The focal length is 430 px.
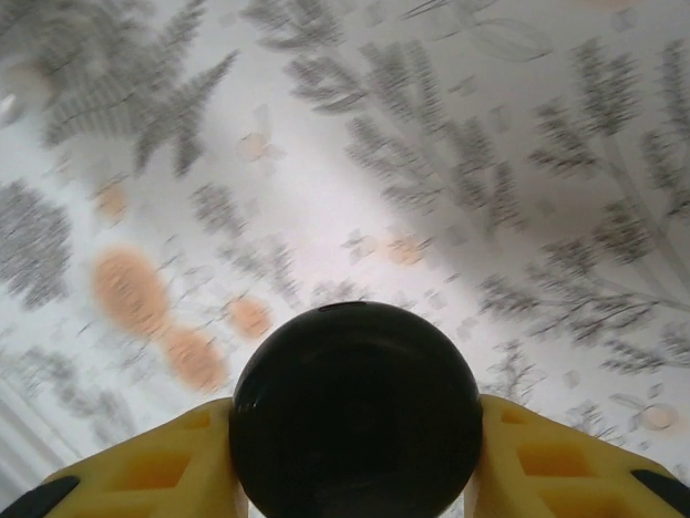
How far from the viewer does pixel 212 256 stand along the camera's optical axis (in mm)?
169

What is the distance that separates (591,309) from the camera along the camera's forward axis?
0.435 feet

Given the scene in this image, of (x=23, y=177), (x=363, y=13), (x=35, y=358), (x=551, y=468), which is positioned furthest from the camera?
(x=35, y=358)

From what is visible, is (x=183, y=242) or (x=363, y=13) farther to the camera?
(x=183, y=242)

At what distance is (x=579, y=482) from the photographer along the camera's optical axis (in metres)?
0.061

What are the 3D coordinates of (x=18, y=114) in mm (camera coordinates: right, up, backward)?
(-134, 59, -177)

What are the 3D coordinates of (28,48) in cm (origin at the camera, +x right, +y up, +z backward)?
(-12.2, 8.1, -16.6)

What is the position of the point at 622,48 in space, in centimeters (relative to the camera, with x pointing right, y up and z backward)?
(7.3, 5.5, -11.1)

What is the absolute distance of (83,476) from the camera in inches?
2.52

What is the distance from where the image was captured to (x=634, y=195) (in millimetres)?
120

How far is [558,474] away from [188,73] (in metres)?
0.156

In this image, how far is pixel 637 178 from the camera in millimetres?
119

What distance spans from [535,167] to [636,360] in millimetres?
69

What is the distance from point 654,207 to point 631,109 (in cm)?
2.8

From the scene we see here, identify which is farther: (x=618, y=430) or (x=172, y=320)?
(x=172, y=320)

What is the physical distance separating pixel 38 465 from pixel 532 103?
1.017 ft

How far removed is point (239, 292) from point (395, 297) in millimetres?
62

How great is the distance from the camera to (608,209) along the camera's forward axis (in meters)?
0.123

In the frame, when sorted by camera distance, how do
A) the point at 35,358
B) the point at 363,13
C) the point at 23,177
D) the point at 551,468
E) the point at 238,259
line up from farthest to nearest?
the point at 35,358 > the point at 23,177 > the point at 238,259 > the point at 363,13 > the point at 551,468

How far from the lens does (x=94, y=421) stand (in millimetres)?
220

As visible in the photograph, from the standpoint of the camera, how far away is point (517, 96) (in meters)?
0.122

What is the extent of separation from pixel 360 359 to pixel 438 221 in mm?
76

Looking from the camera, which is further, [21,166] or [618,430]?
[21,166]
